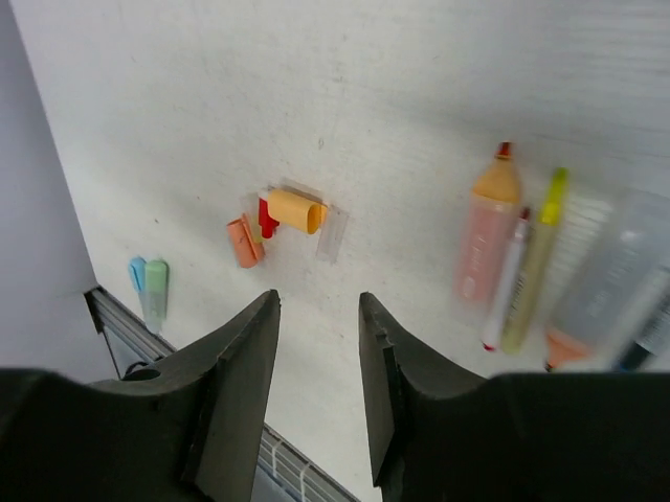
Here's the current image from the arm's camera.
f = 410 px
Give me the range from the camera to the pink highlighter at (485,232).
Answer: The distance from the camera to the pink highlighter at (485,232) is 20.5cm.
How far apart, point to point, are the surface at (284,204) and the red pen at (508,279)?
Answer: Straight-line distance, the surface at (284,204) to the red pen at (508,279): 15.5cm.
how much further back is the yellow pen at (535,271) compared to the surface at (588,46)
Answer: The extra depth of the yellow pen at (535,271) over the surface at (588,46) is 4.0cm.
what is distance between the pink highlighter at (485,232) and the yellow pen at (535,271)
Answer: The estimated distance from the yellow pen at (535,271) to the pink highlighter at (485,232) is 3.1cm.
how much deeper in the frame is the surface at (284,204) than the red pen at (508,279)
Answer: The distance from the camera to the surface at (284,204) minus the distance to the red pen at (508,279) comes out to 7.6cm.
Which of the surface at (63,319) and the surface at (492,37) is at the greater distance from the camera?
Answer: Between the surface at (63,319) and the surface at (492,37), the object deeper in the scene is the surface at (63,319).
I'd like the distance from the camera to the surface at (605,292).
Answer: The surface at (605,292) is at a depth of 18.1cm.
